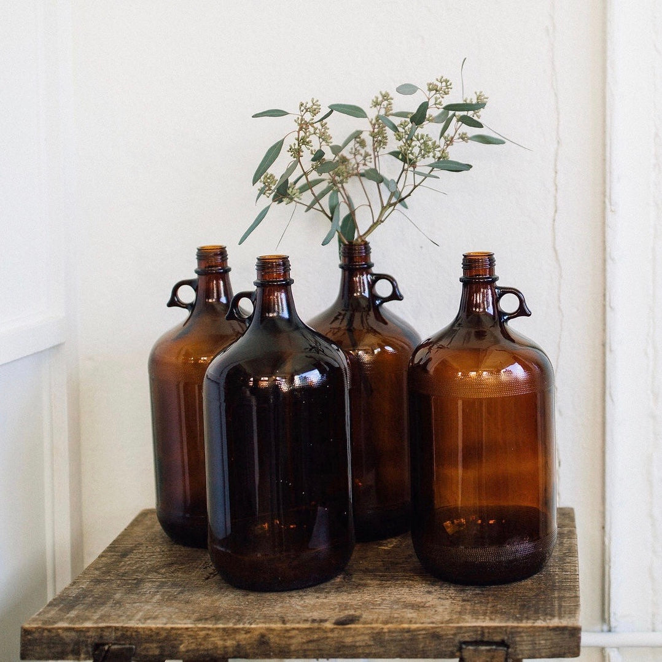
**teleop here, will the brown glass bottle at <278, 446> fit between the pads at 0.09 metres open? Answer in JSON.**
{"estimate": false}

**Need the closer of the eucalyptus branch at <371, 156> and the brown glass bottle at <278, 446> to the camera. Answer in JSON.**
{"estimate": "brown glass bottle"}

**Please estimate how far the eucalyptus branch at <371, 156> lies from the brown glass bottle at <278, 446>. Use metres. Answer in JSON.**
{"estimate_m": 0.46}

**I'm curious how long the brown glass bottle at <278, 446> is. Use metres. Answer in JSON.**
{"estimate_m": 0.36}

